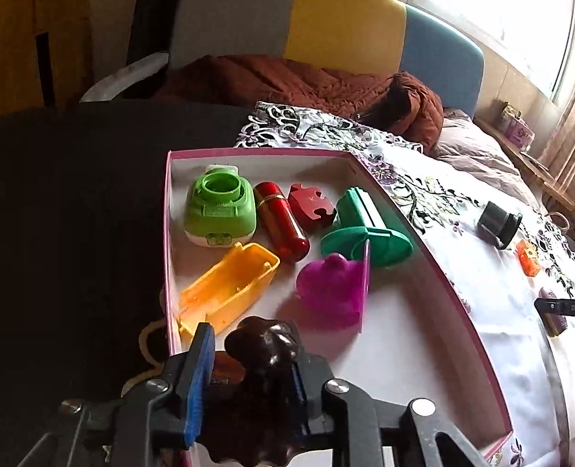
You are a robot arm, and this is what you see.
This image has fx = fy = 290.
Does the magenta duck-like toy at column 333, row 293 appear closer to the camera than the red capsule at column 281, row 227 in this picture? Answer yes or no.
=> yes
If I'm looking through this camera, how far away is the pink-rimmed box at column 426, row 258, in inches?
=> 8.0 inches
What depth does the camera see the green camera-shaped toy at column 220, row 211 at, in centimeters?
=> 17.7 centimeters
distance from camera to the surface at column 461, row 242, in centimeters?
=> 28.6 centimeters
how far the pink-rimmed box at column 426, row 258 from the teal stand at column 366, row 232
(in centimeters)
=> 5.9 centimeters
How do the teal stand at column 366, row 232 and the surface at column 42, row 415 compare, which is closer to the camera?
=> the surface at column 42, row 415
